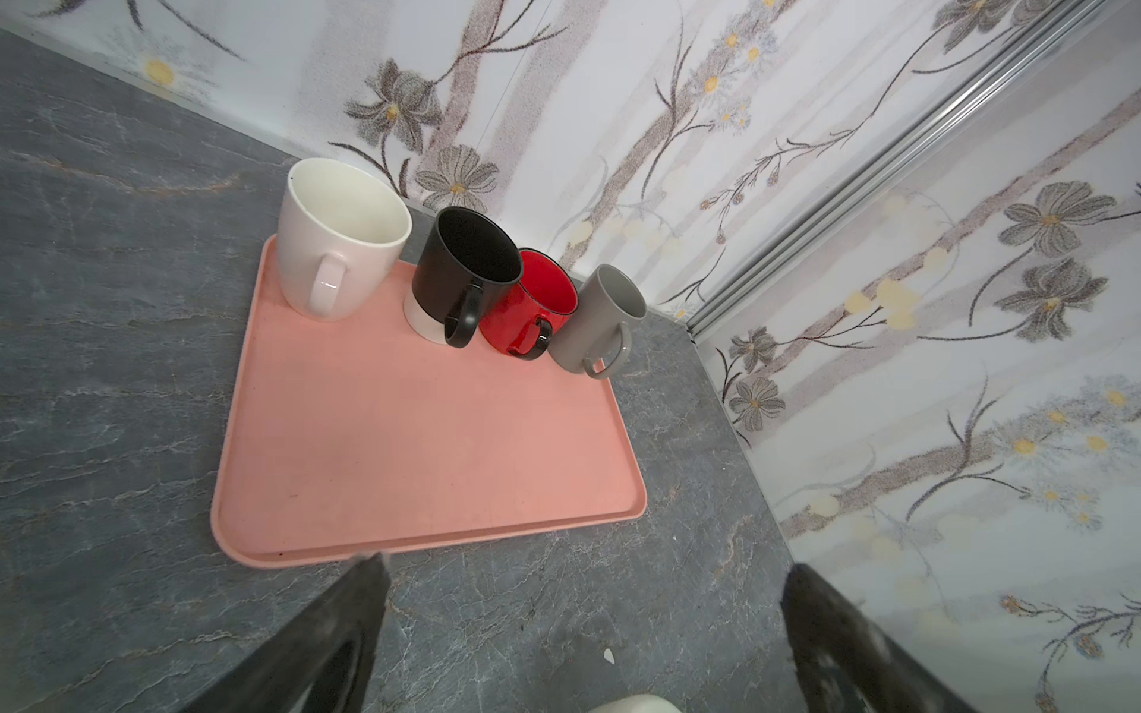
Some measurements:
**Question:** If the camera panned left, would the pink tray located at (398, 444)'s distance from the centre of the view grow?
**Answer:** no

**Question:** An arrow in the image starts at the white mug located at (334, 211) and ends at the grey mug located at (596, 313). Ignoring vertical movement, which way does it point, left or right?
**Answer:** right

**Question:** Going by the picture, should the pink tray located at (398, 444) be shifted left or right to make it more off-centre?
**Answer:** left

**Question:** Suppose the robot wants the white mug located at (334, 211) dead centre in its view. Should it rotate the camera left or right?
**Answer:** left

